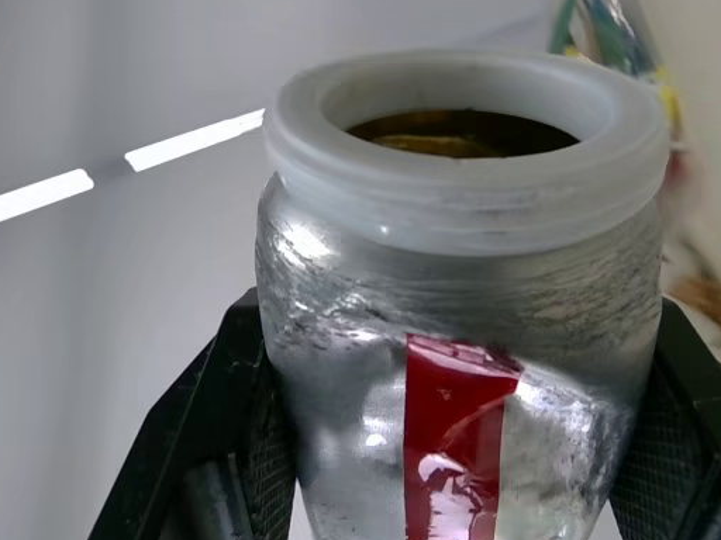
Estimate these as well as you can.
1. Distance from the spot at (262, 378) to the spot at (418, 431)?
A. 20mm
B. 9mm
A
2. I'm wondering how far the spot at (554, 426) is from the spot at (575, 225).
A. 91mm
B. 36mm
C. 58mm
D. 23mm
D
3. how far away is the spot at (575, 225) from the camera in this shot
A. 90mm
B. 31mm
C. 52mm
D. 18mm
C
4. Find the real distance, not the image one, between the spot at (509, 511) and the spot at (233, 329).
A. 82mm
B. 41mm
B
5. Estimate how far from the lens the spot at (233, 329) is.
A. 73mm
B. 43mm
A
6. Looking at this photo, what's the depth of the spot at (509, 511)?
A. 9mm
B. 68mm
C. 18mm
D. 35mm
B
7. Looking at this photo, what's the depth of the spot at (418, 431)?
A. 95mm
B. 61mm
C. 39mm
D. 147mm
B
8. In this photo, does the spot at (368, 86) lie less than 160mm from the point the shot was taken from?
A. No
B. Yes
B
